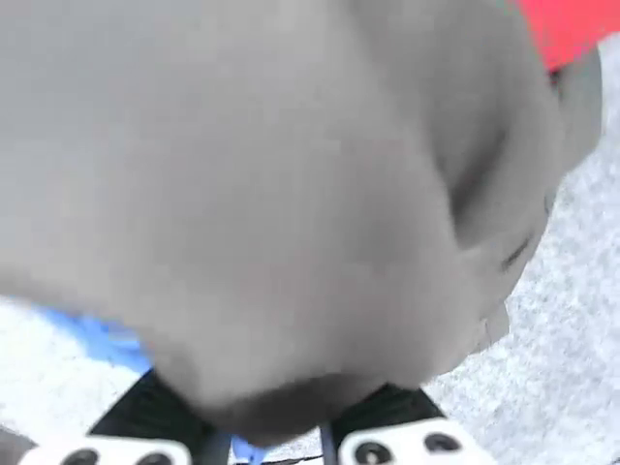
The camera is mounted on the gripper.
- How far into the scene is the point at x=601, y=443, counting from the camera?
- Its depth is about 10.7 in.
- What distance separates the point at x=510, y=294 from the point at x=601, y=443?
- It's about 5.9 in.
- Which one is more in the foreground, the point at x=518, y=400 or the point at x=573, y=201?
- That would be the point at x=573, y=201.
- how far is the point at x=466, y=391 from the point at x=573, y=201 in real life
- That's roughly 4.7 in.
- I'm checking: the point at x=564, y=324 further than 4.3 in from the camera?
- Yes.
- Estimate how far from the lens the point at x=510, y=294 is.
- Somewhere near 8.2 in.
